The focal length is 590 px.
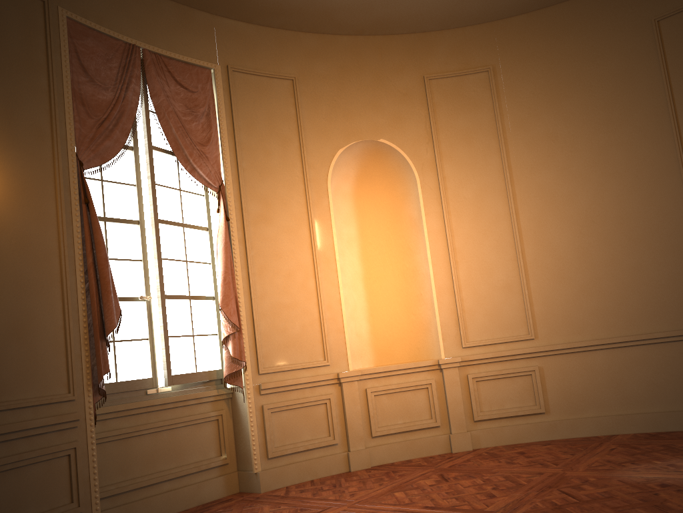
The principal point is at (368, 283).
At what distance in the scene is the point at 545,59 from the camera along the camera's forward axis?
5.97 metres

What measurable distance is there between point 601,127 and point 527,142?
2.28ft

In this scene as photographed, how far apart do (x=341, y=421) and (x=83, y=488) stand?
2.27 m

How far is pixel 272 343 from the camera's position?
5.22 m

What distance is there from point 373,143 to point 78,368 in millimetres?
3502

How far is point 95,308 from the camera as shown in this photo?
4033 mm

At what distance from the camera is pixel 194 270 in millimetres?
5060

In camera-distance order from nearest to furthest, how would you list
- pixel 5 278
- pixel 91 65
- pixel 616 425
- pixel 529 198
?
1. pixel 5 278
2. pixel 91 65
3. pixel 616 425
4. pixel 529 198

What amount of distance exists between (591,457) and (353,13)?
4518 millimetres

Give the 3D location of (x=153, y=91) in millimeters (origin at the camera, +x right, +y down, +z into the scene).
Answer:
(-1773, -1576, 4862)

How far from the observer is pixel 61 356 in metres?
3.83

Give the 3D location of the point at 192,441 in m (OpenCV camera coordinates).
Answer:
(-1.44, 1.28, 4.82)

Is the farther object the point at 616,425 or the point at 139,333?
the point at 616,425

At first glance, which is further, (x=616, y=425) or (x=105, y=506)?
(x=616, y=425)

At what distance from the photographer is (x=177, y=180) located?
5059 millimetres

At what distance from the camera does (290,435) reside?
517 centimetres

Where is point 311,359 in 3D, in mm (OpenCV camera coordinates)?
(-525, 684, 5388)

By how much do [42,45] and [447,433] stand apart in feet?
15.1

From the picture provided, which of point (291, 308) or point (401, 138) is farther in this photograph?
point (401, 138)

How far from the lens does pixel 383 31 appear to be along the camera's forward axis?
6.07m

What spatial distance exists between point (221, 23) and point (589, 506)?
16.3 feet

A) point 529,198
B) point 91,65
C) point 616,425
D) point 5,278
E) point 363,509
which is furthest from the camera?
point 529,198

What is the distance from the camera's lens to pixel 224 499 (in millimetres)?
4845
